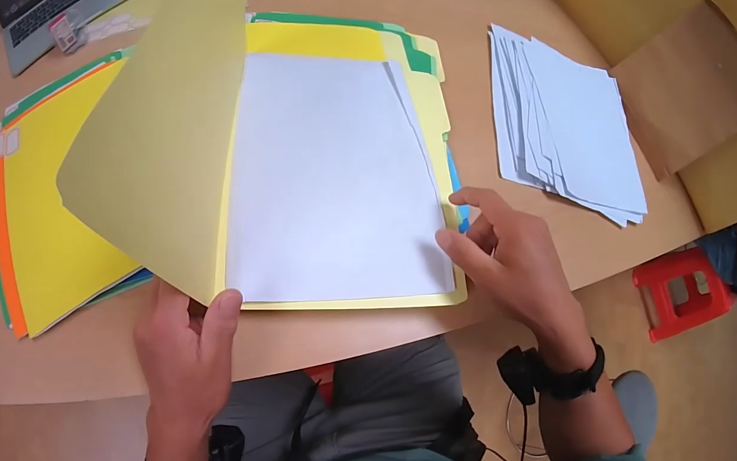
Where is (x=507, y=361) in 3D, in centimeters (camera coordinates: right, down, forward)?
(13.6, 12.7, 32.4)

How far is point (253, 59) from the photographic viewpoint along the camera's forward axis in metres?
0.390

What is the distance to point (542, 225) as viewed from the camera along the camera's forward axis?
29.9 cm

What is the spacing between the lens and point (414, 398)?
0.485 metres

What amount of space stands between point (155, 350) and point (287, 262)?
0.439ft

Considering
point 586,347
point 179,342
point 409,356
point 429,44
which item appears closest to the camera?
point 179,342

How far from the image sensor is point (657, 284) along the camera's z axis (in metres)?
1.435

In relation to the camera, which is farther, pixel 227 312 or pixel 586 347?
pixel 586 347

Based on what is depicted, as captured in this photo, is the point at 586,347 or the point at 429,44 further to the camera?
the point at 429,44

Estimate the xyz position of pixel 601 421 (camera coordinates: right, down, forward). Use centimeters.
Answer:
(23.5, 18.8, 27.7)

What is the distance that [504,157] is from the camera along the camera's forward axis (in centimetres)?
45.1

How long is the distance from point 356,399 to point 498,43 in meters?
0.617

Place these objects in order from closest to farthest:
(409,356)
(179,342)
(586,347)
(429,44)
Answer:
(179,342), (586,347), (429,44), (409,356)

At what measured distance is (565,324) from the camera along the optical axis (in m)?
0.275

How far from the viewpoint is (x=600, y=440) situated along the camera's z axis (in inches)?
10.71

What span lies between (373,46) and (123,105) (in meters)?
0.312

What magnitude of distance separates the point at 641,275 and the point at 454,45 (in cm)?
166.2

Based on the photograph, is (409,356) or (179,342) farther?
(409,356)

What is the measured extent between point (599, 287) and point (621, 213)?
1261mm

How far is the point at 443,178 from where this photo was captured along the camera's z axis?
379 millimetres

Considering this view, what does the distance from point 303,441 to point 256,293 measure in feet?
0.769

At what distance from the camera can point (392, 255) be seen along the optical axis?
1.085ft

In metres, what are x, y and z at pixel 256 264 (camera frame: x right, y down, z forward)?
(-0.097, 0.028, 0.306)
